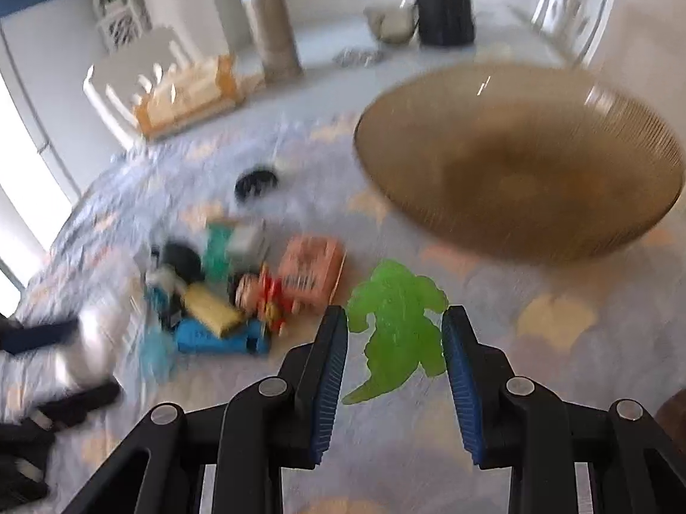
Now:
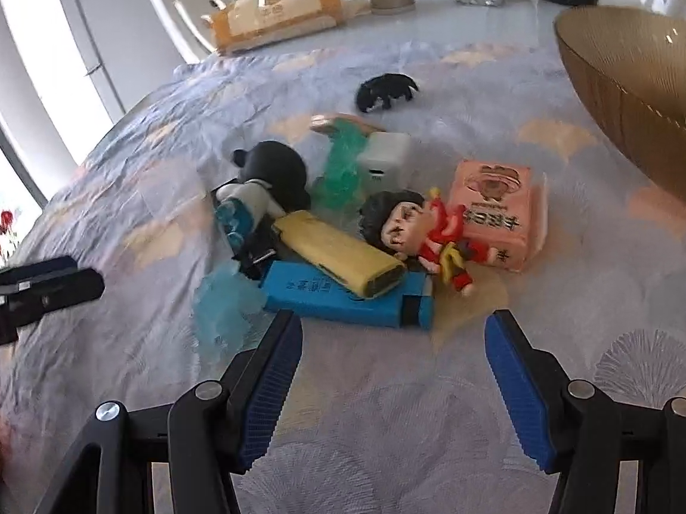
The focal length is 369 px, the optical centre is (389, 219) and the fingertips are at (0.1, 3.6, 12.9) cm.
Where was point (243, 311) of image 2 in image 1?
[166, 353]
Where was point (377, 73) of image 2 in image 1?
[255, 160]
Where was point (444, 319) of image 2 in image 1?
[276, 349]
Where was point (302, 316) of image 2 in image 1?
[198, 352]
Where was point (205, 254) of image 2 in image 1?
[143, 318]
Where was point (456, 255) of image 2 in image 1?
[273, 309]
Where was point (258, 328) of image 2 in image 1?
[177, 363]
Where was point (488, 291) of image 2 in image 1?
[303, 329]
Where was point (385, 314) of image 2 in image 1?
[241, 349]
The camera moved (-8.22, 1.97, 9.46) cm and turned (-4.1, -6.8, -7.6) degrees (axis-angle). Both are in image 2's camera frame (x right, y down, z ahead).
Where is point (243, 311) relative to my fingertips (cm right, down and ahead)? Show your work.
Match in image 1: (166, 353)
Lens distortion: too large to triangulate
Depth by eye ≈ 15.8 cm
Right of the camera ≈ -6.7 cm
Down from the camera ≈ 4.3 cm
From the fingertips = (right, down, depth) - fingertips = (-6.7, 4.3, 15.8) - (0.1, 3.6, 12.9) = (-6.8, 0.7, 2.9) cm
Between the fingers? no
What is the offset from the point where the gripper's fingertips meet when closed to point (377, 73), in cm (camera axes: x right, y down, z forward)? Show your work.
Match in image 1: (255, 160)
Lens distortion: too large to triangulate
Depth by eye ≈ 32.9 cm
Right of the camera ≈ -1.1 cm
Down from the camera ≈ -13.8 cm
From the fingertips = (right, down, depth) - fingertips = (-1.1, -13.8, 32.9) - (0.1, 3.6, 12.9) = (-1.2, -17.4, 20.0) cm
Between the fingers? no
